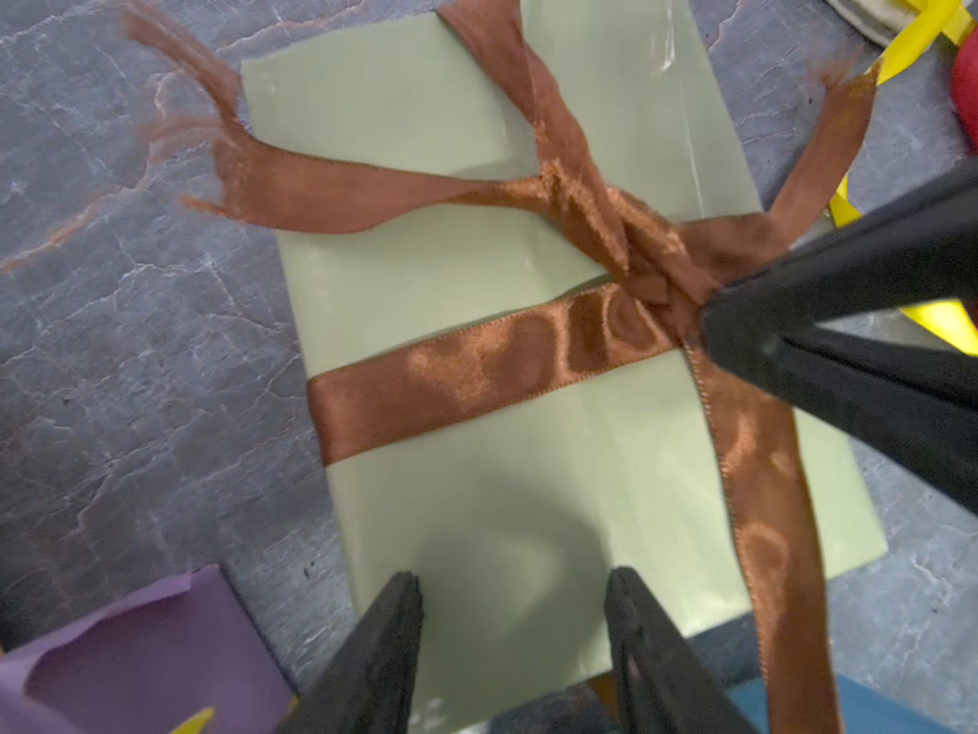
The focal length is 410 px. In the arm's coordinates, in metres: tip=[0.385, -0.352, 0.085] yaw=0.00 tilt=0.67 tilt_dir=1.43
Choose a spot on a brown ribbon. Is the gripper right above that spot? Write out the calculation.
Brown ribbon: at (485, 367)
Where the gripper would land: (505, 594)
Gap right in the image: about -0.005 m
Gap up in the image: about 0.050 m
Image right, in the arm's axes = (cos(yaw), sin(yaw)) = (cos(0.00), sin(0.00)) = (1.000, 0.000)
Image up, in the arm's axes = (-sin(yaw), cos(yaw)) = (0.000, 1.000)
Move = gap right * image right + gap up * image up = -0.005 * (1.000, 0.000) + 0.050 * (0.000, 1.000) = (-0.005, 0.050) m
New position = tip + move = (0.385, -0.352) + (-0.005, 0.050) = (0.380, -0.302) m
Length of the move = sqrt((-0.005)^2 + 0.050^2) = 0.050 m
Lined up (within 0.02 m)? 0.050 >= 0.02, so no
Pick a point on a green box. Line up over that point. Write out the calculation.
Green box: at (485, 496)
Where the gripper would land: (505, 594)
Gap right in the image: about -0.005 m
Gap up in the image: about 0.021 m
Image right, in the arm's axes = (cos(yaw), sin(yaw)) = (cos(0.00), sin(0.00)) = (1.000, 0.000)
Image up, in the arm's axes = (-sin(yaw), cos(yaw)) = (0.000, 1.000)
Move = gap right * image right + gap up * image up = -0.005 * (1.000, 0.000) + 0.021 * (0.000, 1.000) = (-0.005, 0.021) m
New position = tip + move = (0.385, -0.352) + (-0.005, 0.021) = (0.380, -0.331) m
Length of the move = sqrt((-0.005)^2 + 0.021^2) = 0.022 m
Already lined up (within 0.02 m)? 0.022 >= 0.02, so no
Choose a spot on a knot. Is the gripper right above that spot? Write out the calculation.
Knot: at (644, 266)
Where the gripper would land: (505, 594)
Gap right in the image: about 0.035 m
Gap up in the image: about 0.073 m
Image right, in the arm's axes = (cos(yaw), sin(yaw)) = (cos(0.00), sin(0.00)) = (1.000, 0.000)
Image up, in the arm's axes = (-sin(yaw), cos(yaw)) = (0.000, 1.000)
Move = gap right * image right + gap up * image up = 0.035 * (1.000, 0.000) + 0.073 * (0.000, 1.000) = (0.035, 0.073) m
New position = tip + move = (0.385, -0.352) + (0.035, 0.073) = (0.420, -0.279) m
Length of the move = sqrt(0.035^2 + 0.073^2) = 0.081 m
Lined up (within 0.02 m)? 0.081 >= 0.02, so no
